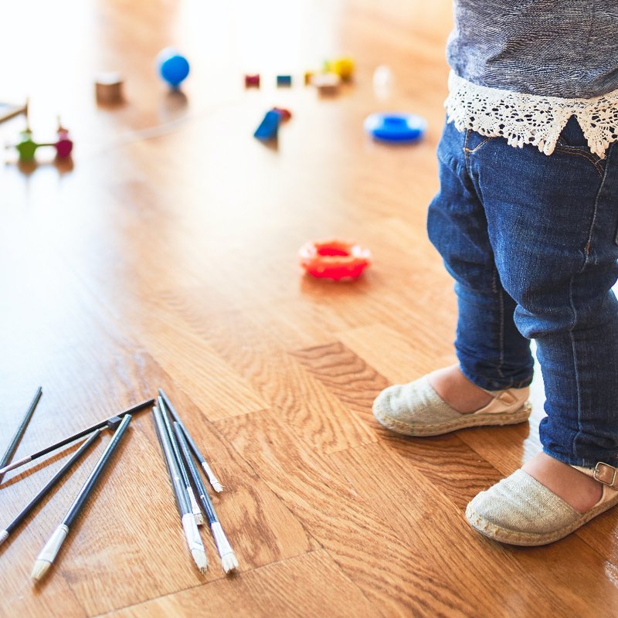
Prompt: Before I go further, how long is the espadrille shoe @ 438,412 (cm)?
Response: 15 centimeters, roughly.

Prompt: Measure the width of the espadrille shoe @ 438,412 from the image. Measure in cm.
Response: My estimate is 5 centimeters.

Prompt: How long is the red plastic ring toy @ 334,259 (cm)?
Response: I'd guess 8 centimeters.

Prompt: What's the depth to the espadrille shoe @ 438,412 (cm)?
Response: Maybe 131 centimeters.

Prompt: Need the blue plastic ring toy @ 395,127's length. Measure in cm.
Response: Around 9 centimeters long.

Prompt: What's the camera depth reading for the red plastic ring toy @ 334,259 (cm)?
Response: The red plastic ring toy @ 334,259 sits about 161 centimeters away.

